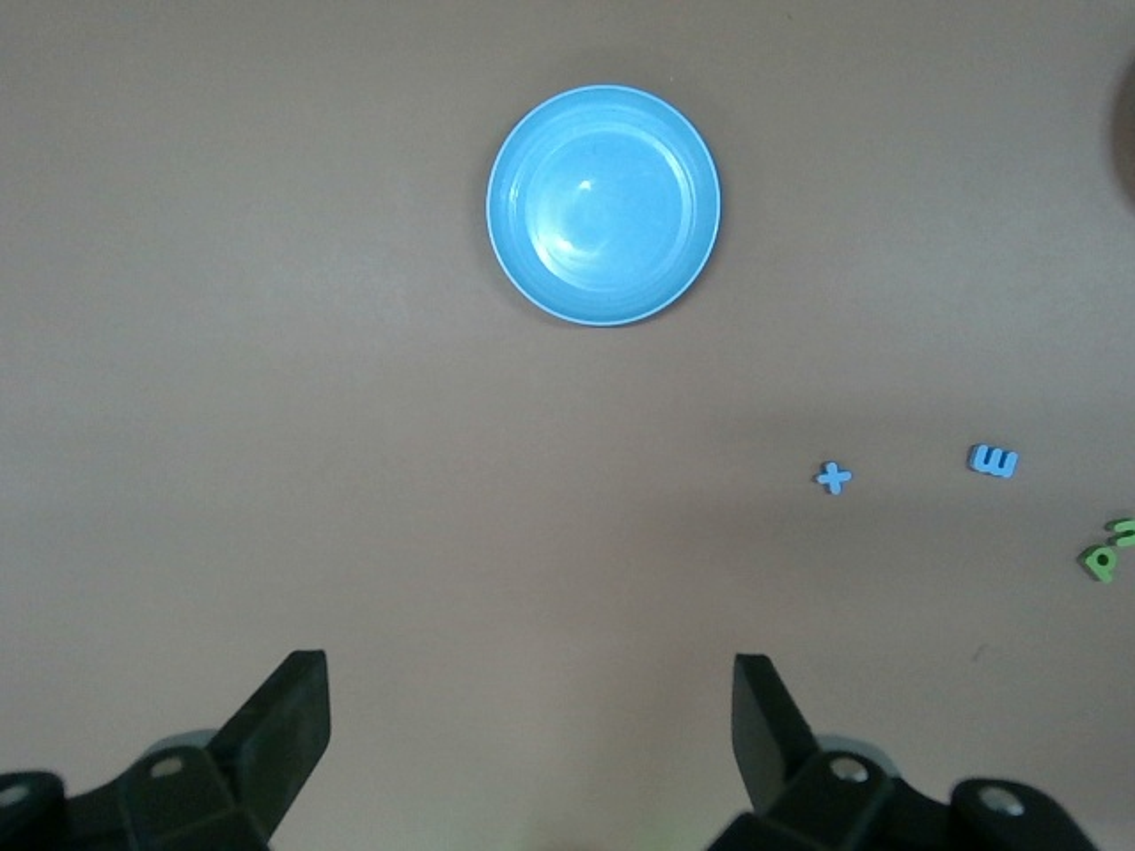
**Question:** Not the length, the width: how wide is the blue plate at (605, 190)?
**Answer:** About 7.8 inches, judging by the image.

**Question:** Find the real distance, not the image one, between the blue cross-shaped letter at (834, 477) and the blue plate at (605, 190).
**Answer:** Around 13.0 inches.

